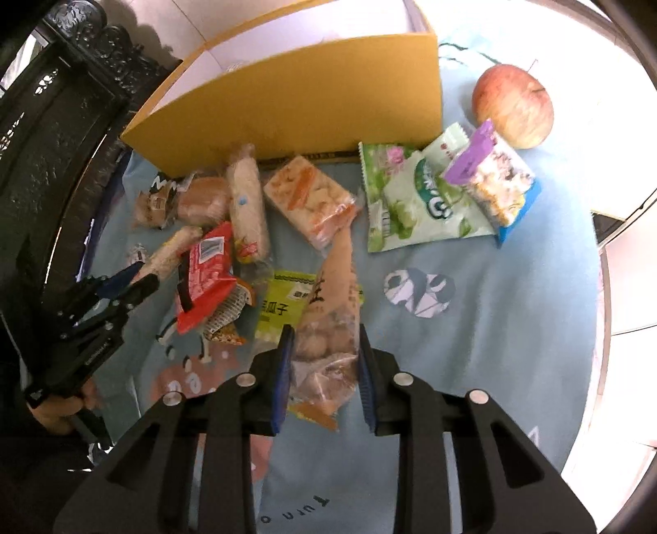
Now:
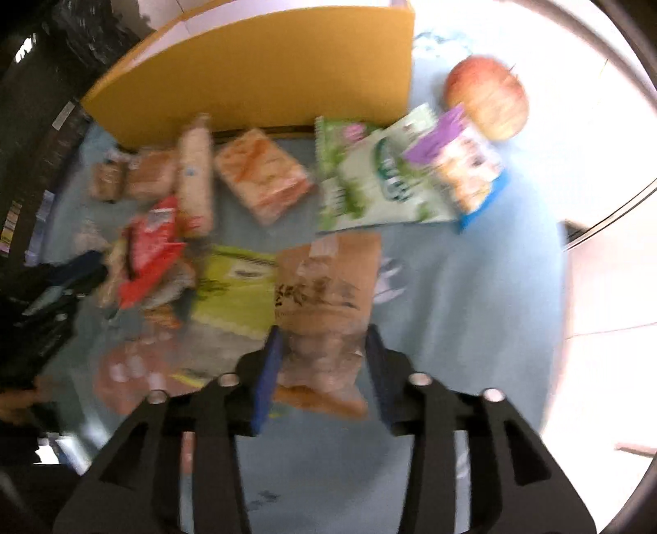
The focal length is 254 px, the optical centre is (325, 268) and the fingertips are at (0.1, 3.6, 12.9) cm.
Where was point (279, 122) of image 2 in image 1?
[321, 148]
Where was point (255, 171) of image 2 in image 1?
[305, 198]
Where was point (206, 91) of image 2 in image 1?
[246, 122]
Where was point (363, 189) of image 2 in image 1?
[408, 210]
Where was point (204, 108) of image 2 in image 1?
[246, 138]
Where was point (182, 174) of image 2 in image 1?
[234, 203]
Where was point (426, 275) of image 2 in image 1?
[469, 288]
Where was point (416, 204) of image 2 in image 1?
[458, 221]
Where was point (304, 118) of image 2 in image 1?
[345, 143]
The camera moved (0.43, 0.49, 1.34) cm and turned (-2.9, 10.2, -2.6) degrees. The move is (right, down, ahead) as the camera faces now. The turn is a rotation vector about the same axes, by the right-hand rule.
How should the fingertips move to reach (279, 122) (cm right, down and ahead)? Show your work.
In image 1: (321, 148)
Lens distortion: too large to triangulate
Estimated depth ≈ 17.7 cm
Right of the camera ≈ -3.7 cm
Down from the camera ≈ -11.8 cm
From the fingertips = (right, down, depth) - fingertips = (-3.7, -11.8, 17.7) - (0.1, 3.6, 12.9) = (-3.8, -15.4, 4.8) cm
Between the fingers? no
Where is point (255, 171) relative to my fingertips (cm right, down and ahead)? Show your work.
In image 1: (305, 198)
Lens distortion: small
With the camera's turn undone = (305, 198) rotated by (2.9, -10.2, 2.6) degrees = (261, 180)
Disparity in y = 180 - 171 = 9 px, too small to triangulate
Estimated depth ≈ 16.3 cm
Right of the camera ≈ -4.9 cm
Down from the camera ≈ -6.8 cm
From the fingertips = (right, down, depth) - fingertips = (-4.9, -6.8, 16.3) - (0.1, 3.6, 12.9) = (-5.0, -10.4, 3.4) cm
Between the fingers? no
